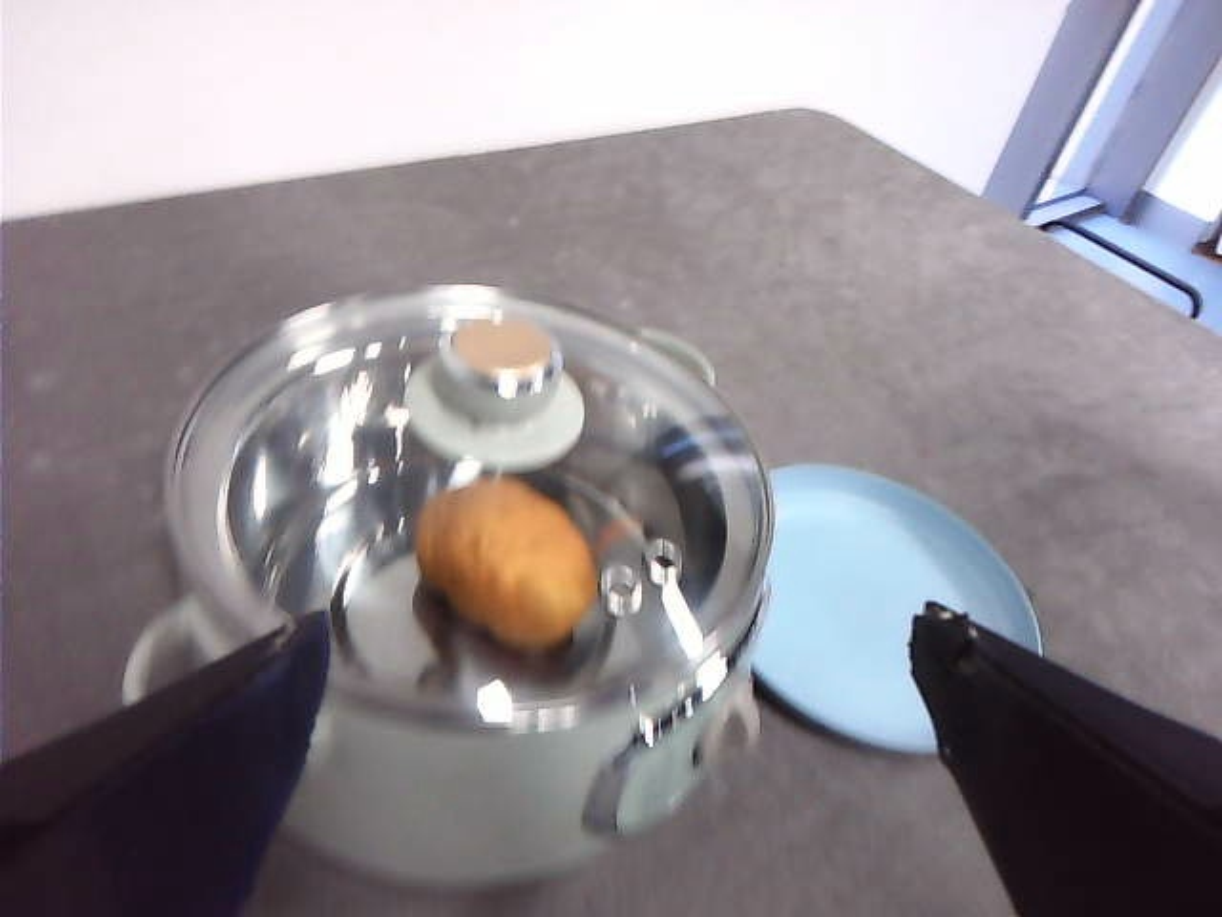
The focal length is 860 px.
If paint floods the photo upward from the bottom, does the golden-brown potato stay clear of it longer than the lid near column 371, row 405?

No

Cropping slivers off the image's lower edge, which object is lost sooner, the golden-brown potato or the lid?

The golden-brown potato

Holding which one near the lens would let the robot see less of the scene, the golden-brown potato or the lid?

The lid

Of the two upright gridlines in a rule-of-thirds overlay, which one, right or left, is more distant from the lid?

Right

